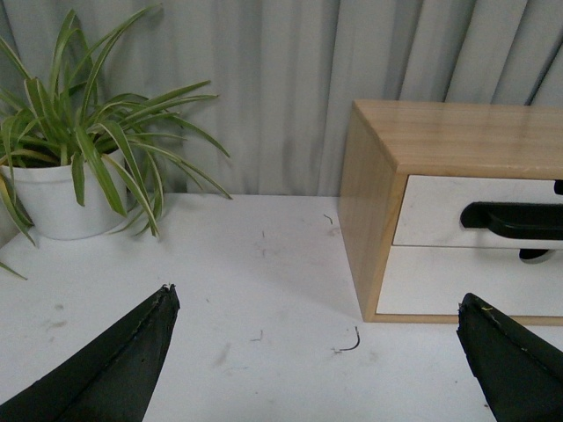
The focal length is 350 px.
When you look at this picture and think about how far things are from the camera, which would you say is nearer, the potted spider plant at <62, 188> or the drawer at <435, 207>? drawer
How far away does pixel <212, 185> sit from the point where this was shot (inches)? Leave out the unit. 27.2
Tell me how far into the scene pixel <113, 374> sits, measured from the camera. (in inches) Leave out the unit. 2.8
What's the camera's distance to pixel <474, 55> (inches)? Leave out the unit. 21.1
